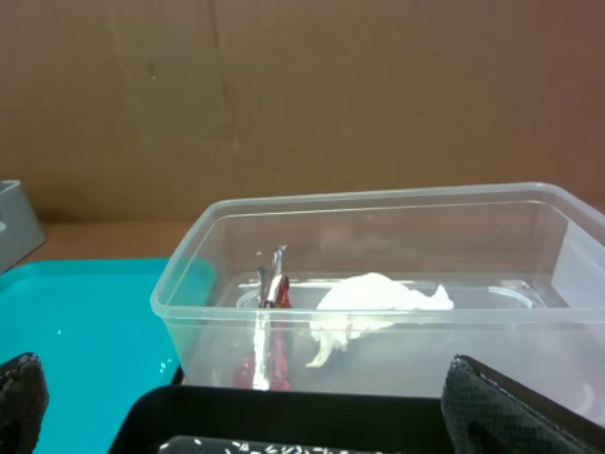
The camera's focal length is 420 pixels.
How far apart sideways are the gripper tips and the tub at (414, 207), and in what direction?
Roughly 6.3 inches to the right for the tub at (414, 207).
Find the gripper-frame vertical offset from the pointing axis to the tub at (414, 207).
The up/down move of the end effector in its own frame that lines it up with the tub at (414, 207) is 3.0 inches down.
